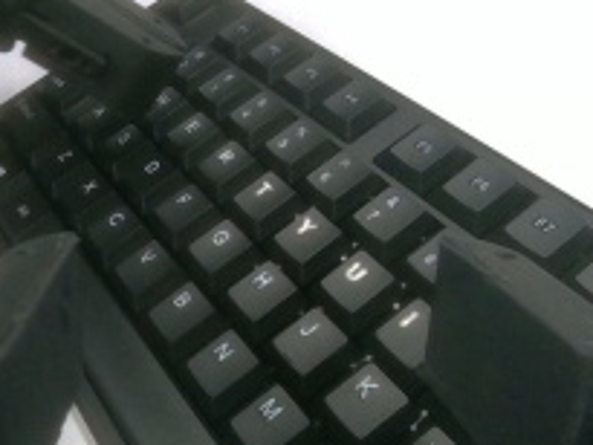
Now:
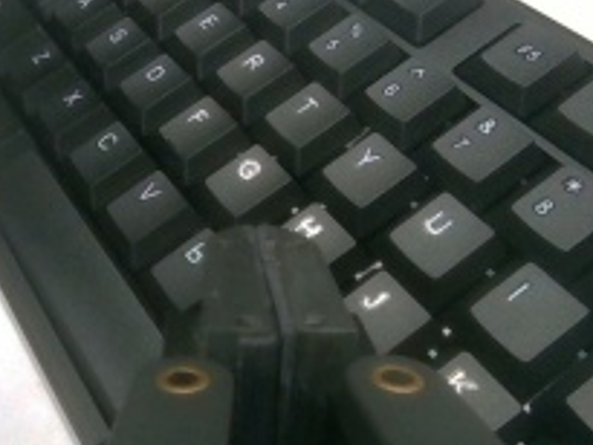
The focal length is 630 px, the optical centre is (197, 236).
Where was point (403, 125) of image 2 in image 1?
[333, 202]
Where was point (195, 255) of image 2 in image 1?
[180, 301]
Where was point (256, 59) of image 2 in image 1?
[227, 154]
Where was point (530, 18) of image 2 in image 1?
[428, 121]
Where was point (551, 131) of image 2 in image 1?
[438, 203]
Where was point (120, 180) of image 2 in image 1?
[126, 247]
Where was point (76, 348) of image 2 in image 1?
[93, 373]
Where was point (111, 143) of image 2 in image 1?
[119, 220]
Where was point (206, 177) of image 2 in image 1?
[189, 244]
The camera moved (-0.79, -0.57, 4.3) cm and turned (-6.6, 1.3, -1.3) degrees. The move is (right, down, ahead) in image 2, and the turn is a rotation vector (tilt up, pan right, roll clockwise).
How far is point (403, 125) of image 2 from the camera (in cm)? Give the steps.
In image 1: (333, 202)
Lens distortion: small
With the camera's turn undone = (333, 202) rotated by (6.6, -1.3, 1.3) degrees = (321, 132)
Disparity in x = 321 - 403 = -82 px
Pixels from centre = 321 - 197 = 124 px
Depth = (focal length * move right - pixels from centre * move ahead) / disparity = (630 * (-0.79) - 124 * 4.3) / (-82) = (-497.7 - 533.2) / (-82) = -1030.9 / (-82) = 12.6 cm
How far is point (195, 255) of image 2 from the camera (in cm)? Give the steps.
In image 1: (180, 301)
Lens distortion: small
With the camera's turn undone = (180, 301) rotated by (6.6, -1.3, 1.3) degrees = (165, 228)
Disparity in x = 165 - 195 = -30 px
Pixels from centre = 165 - 197 = -32 px
Depth = (focal length * move right - pixels from centre * move ahead) / disparity = (630 * (-0.79) - (-32) * 4.3) / (-30) = (-497.7 - (-137.6)) / (-30) = -360.1 / (-30) = 12.0 cm
